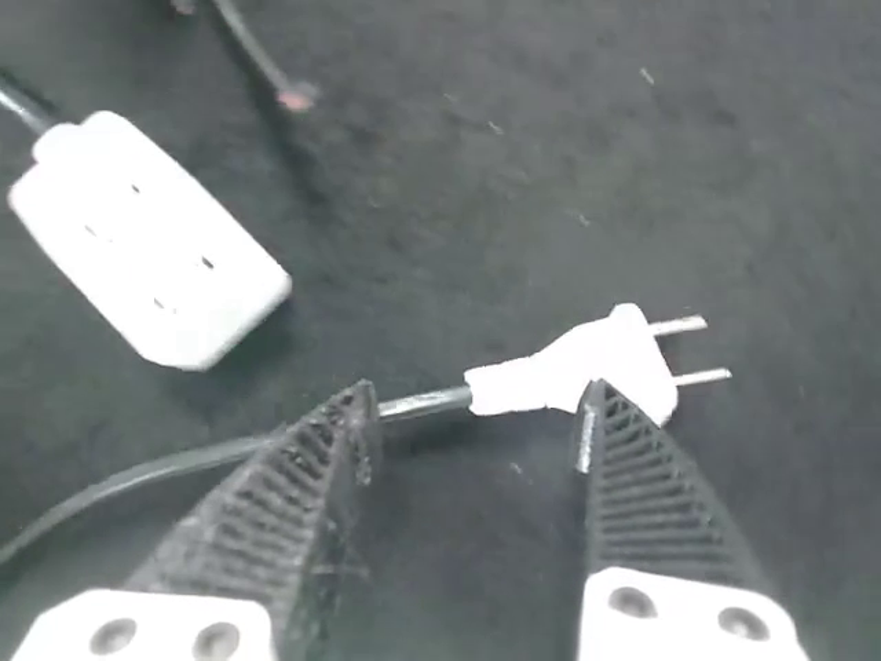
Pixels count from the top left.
If the robot visits the white two-prong plug first and then the outlet socket, which way does it travel between them, left or right?
A. right
B. left
Answer:
B. left
Approaching the outlet socket to sweep it apart from the white two-prong plug: come at it from the right or left, in camera terms?
A. right
B. left
Answer:
A. right
